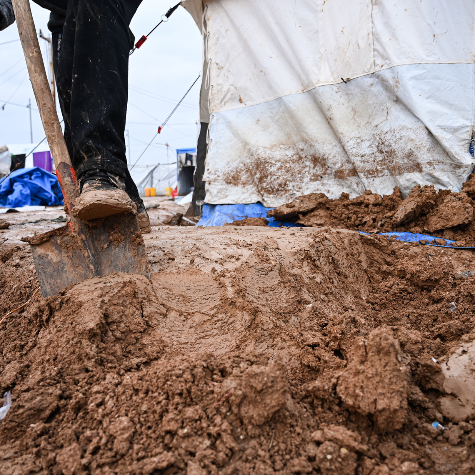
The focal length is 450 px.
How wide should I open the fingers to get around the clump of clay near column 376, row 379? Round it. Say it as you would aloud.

Twelve centimetres.

